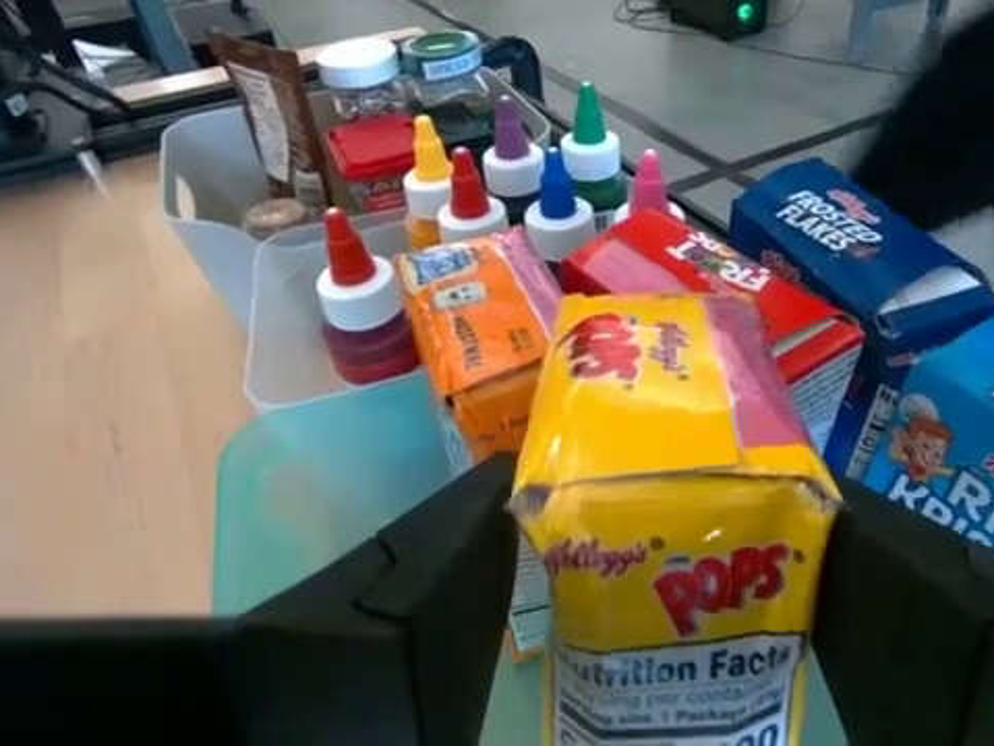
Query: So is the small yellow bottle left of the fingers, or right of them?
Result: left
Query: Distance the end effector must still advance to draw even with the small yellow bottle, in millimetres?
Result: 196 mm
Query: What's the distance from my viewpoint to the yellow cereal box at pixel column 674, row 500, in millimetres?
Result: 78 mm
